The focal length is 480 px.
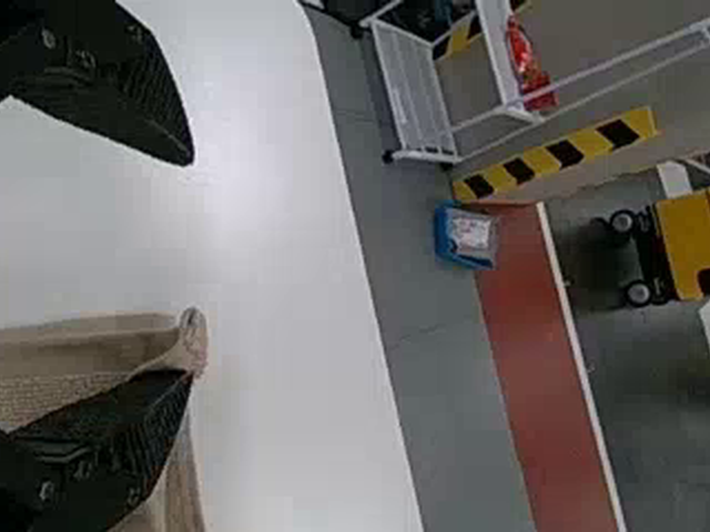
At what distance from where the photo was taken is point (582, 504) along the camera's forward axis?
7.565ft

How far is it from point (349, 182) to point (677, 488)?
138.44 inches

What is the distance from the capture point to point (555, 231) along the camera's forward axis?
2.910 meters

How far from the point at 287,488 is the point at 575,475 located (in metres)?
2.471

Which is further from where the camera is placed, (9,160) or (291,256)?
(291,256)

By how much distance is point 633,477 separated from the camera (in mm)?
2871

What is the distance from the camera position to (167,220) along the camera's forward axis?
1.018ft

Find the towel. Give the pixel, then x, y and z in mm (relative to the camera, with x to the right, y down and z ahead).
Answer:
(78, 360), at (-143, 49, 253)

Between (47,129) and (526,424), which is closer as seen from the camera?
(47,129)

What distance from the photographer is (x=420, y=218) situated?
6.173 feet

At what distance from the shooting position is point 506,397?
204.1 cm

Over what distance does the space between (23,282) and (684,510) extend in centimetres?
442.4

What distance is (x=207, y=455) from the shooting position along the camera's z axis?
292 mm

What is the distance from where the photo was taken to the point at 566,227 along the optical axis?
9.982 ft

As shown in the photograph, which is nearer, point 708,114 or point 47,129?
point 47,129

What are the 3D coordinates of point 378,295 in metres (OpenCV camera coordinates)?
(0.080, 0.100, 1.613)

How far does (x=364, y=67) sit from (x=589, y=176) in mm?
1087

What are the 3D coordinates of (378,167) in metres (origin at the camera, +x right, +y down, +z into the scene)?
(0.088, -0.365, 1.774)
